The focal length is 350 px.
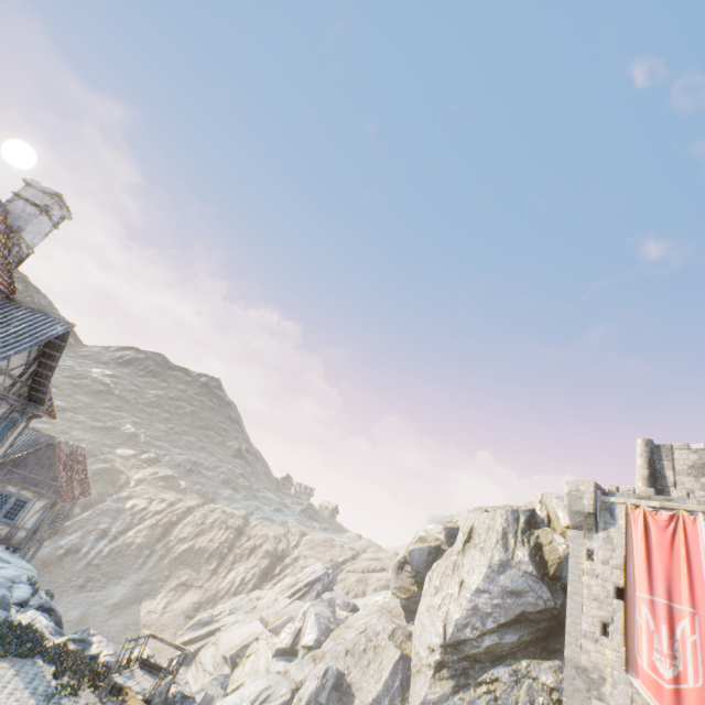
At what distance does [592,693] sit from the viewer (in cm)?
1741

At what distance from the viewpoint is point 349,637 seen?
30.3 metres

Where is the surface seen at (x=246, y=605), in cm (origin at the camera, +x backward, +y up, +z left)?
(-4144, -2972, 1250)

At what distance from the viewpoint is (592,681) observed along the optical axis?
17.6 meters

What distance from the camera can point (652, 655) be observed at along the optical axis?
16344 mm

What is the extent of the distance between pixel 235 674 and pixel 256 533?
29.6 metres

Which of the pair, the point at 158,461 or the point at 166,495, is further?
the point at 158,461

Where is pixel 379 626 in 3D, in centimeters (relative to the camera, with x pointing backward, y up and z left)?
(-3055, -2372, -234)

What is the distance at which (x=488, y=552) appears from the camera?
2544 cm

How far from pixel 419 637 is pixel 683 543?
1856cm

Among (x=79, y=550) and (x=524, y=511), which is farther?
(x=79, y=550)

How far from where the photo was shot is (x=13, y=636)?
39.5 ft

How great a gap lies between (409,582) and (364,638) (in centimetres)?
639

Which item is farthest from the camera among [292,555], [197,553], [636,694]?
[292,555]

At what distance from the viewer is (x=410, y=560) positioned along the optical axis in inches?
1275

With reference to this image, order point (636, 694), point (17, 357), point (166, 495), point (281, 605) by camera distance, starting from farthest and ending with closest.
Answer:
point (166, 495) → point (281, 605) → point (636, 694) → point (17, 357)

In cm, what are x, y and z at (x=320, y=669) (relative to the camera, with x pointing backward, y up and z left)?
(-2673, -2402, 246)

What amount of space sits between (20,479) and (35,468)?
2.86 ft

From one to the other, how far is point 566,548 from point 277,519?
207 ft

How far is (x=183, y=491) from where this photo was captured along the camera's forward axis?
65.5 m

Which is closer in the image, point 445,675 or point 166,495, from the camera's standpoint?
point 445,675

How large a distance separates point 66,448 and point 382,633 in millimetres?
28603

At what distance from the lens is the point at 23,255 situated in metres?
14.4
